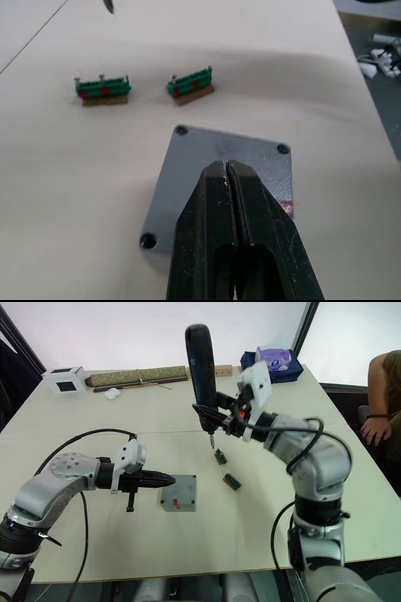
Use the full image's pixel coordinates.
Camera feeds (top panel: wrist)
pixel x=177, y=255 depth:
0.057 metres
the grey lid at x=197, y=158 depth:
0.139 metres
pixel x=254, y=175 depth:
0.078 metres
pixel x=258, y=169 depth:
0.137 metres
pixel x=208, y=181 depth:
0.074 metres
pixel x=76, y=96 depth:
0.239 metres
